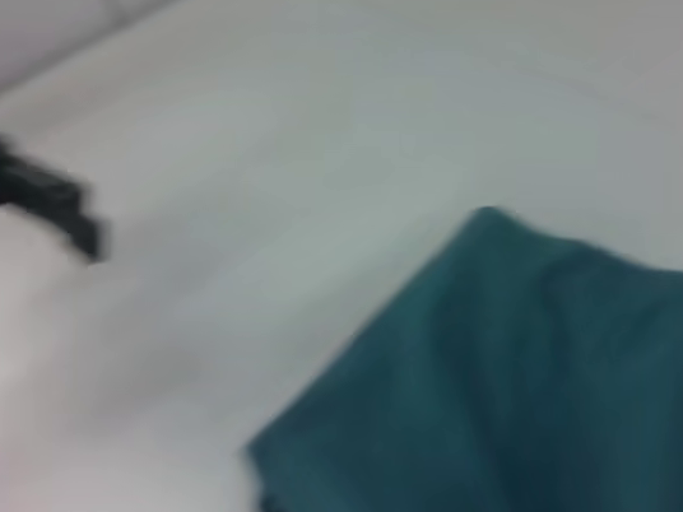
Operator: When you look at this photo, can you tell me which of the two, point x=637, y=52 or point x=394, y=367, is positioned farther away from the camera that took it?
Robot: point x=637, y=52
Operator: When you look at this photo, can you tell me which of the two, point x=226, y=248 or point x=270, y=134, is positioned farther away from the camera that took it?
Robot: point x=270, y=134
Operator: When you look at this photo, can you tell me which of the two, point x=338, y=142 or point x=256, y=321, is positioned farther away from the camera that took it?
Robot: point x=338, y=142
